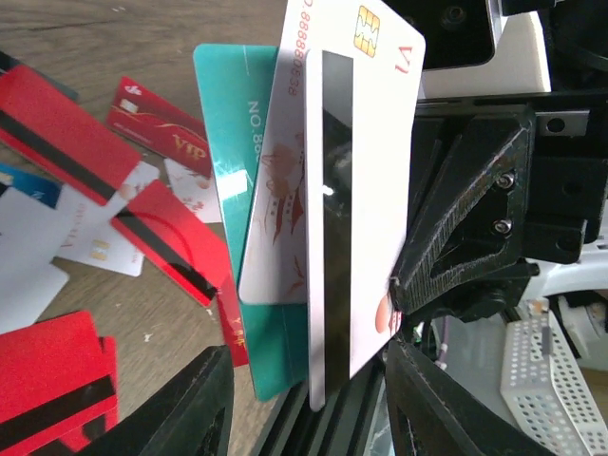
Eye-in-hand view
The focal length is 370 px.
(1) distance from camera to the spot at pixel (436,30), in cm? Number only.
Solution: 13.6
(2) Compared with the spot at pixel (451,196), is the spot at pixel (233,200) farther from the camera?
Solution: No.
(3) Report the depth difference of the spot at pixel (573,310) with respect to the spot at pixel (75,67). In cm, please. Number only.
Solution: 96.0
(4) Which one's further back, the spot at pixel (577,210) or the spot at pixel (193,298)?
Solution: spot at pixel (193,298)
